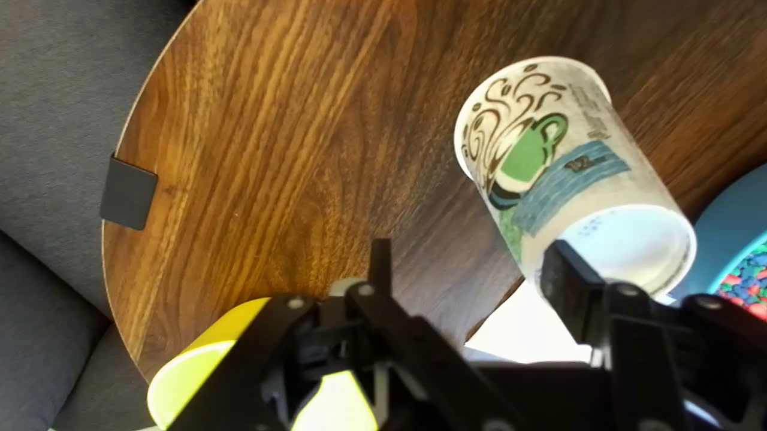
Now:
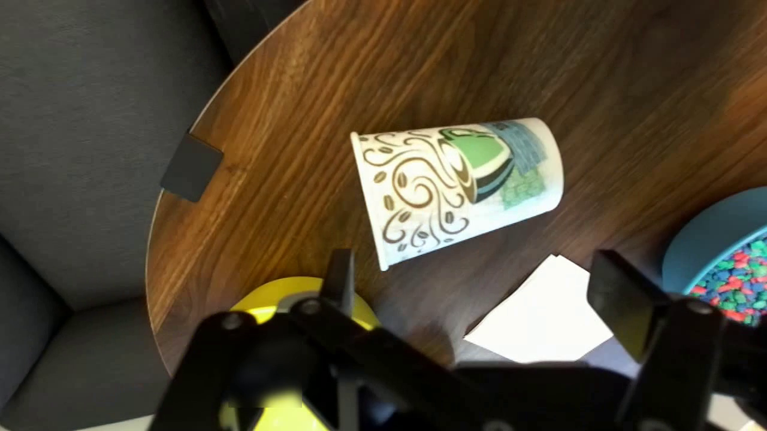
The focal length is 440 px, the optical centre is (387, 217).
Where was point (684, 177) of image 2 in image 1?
[703, 147]
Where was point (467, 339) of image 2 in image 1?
[468, 345]
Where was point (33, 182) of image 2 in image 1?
[50, 202]
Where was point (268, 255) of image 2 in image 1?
[233, 277]
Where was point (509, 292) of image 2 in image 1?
[506, 295]
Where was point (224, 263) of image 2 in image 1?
[189, 289]
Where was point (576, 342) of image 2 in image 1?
hidden
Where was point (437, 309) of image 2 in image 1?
[430, 317]
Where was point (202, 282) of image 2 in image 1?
[171, 309]
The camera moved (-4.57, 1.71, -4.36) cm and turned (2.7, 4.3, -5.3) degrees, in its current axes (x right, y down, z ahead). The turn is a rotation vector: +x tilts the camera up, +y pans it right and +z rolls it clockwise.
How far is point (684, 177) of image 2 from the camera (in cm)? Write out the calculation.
In image 1: (703, 147)
Lens distortion: small
With the camera's turn undone = (703, 147) rotated by (-2.7, -4.3, 5.3) degrees = (658, 197)
Shift in x = 658 − 684 = -26 px
Pixels from centre = 658 − 387 = 271 px
Depth = (focal length × move right − pixels from centre × move ahead) / shift = (440 × (-4.57) − 271 × (-4.36)) / (-26) = (-2010.8 − (-1181.56)) / (-26) = -829.24 / (-26) = 31.9 cm
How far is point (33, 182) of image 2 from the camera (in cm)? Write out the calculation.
In image 1: (50, 202)
Lens distortion: small
With the camera's turn undone = (50, 202) rotated by (-2.7, -4.3, 5.3) degrees = (-3, 188)
Shift in x = -3 − 33 = -36 px
Pixels from centre = -3 − 387 = -390 px
Depth = (focal length × move right − pixels from centre × move ahead) / shift = (440 × (-4.57) − (-390) × (-4.36)) / (-36) = (-2010.8 − 1700.4) / (-36) = -3711.2 / (-36) = 103.1 cm
